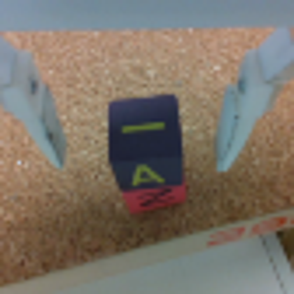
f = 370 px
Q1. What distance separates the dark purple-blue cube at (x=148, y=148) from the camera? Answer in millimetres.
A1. 169

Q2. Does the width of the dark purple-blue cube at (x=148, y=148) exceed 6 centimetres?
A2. No

